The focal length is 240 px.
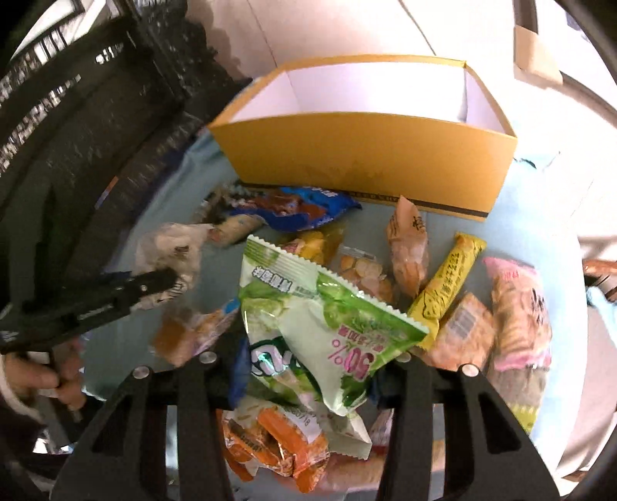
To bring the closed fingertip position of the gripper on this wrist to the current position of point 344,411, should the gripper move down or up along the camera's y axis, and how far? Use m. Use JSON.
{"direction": "down", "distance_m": 0.025}

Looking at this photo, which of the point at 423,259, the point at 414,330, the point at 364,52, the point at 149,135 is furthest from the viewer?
the point at 149,135

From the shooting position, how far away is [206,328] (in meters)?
0.18

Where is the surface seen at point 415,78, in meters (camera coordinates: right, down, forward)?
(0.167, -0.266, 0.261)

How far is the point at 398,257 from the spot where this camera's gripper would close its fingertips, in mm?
88

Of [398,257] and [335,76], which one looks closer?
[398,257]

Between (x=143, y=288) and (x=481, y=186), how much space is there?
0.30 meters

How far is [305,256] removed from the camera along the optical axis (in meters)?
0.21

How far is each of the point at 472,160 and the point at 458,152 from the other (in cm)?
1.5

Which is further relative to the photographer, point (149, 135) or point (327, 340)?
point (149, 135)

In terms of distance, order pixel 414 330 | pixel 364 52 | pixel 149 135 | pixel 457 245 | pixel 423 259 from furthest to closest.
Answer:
pixel 149 135
pixel 364 52
pixel 457 245
pixel 423 259
pixel 414 330

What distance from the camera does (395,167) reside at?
0.19m

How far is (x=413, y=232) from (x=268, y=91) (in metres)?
0.32

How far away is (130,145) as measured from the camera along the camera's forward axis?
33.8cm

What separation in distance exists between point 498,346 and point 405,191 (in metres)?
0.17

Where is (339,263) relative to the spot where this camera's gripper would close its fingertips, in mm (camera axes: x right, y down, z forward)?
(31, -26, 96)

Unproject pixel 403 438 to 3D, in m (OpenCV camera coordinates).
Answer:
(0.024, 0.046, 0.041)

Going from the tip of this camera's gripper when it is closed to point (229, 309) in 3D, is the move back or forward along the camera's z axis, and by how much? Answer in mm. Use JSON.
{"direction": "forward", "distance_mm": 63}

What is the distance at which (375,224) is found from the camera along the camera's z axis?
0.25 m

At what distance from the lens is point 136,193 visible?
0.35m

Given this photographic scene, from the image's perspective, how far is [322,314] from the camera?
84mm

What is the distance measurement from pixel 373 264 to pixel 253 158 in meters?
0.17

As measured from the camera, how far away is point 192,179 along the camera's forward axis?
409mm

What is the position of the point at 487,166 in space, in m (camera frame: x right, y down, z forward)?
(0.147, -0.070, 0.141)

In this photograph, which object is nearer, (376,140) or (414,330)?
(414,330)

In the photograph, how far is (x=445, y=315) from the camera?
162 mm

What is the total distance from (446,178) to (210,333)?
0.24 meters
